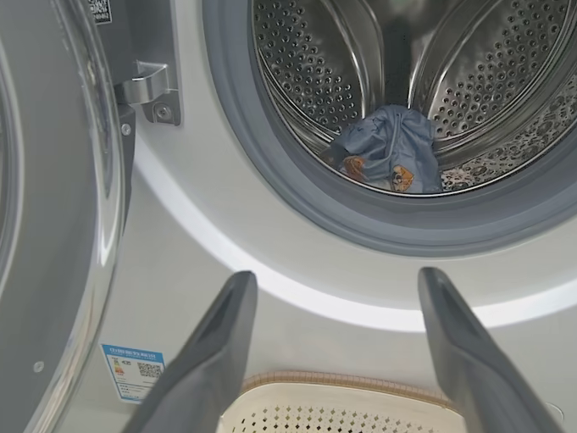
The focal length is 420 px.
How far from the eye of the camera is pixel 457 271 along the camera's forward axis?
0.359 metres

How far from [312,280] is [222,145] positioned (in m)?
0.148

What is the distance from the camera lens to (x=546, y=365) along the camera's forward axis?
0.395 metres

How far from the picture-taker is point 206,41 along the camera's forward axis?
26.4 centimetres

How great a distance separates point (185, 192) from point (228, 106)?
0.083m

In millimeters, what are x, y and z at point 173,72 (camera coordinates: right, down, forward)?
(-74, -93, 273)

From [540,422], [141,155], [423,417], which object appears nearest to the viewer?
[540,422]

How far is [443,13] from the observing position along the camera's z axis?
19.23 inches

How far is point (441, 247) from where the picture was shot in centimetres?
34.0

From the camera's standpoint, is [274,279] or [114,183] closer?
[114,183]

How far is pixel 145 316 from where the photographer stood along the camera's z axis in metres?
0.404

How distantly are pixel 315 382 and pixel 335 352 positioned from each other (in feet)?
0.145

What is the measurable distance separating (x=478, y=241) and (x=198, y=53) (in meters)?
0.254

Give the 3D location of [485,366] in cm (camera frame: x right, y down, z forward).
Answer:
(3.6, 2.8, 7.5)

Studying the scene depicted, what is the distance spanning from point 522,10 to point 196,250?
0.469 metres

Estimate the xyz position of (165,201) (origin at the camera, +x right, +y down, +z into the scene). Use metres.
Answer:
(-0.091, -0.011, 0.321)

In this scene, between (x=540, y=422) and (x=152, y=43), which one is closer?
(x=540, y=422)

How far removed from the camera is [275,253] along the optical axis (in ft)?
1.199

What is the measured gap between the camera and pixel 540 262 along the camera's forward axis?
0.342m

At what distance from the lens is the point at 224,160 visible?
31.4 cm

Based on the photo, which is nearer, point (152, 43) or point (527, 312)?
point (152, 43)

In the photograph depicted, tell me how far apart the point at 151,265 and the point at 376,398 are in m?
0.264

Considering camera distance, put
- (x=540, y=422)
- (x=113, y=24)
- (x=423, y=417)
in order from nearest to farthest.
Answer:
(x=540, y=422) → (x=113, y=24) → (x=423, y=417)
